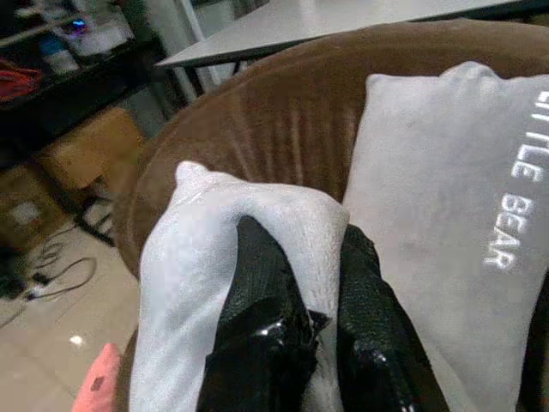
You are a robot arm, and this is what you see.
Input: Camera distance of the fabric at 257,215 in inches? Tell me briefly.
Output: Roughly 3.4 inches from the viewpoint.
Input: Which object lies further away from the lens, pixel 409,75 or pixel 515,140? Tell me briefly.
Output: Pixel 409,75, it's more distant.
Input: From the camera's point of view, how much farther is pixel 194,257 than pixel 296,264 in inches? Tell me briefly.
Output: That's about 1.5 inches.
Input: Which is the far one, pixel 172,136 or pixel 515,279? Tell me briefly.
Output: Pixel 172,136 sits farther back.
Input: Pixel 226,83 is how far from the camera in inches? Tell me briefly.
Output: Approximately 27.7 inches.
Input: Tell me the distance between pixel 226,83 and the fabric at 257,215. Give it in inches. Tell me briefly.
Output: About 26.4 inches.
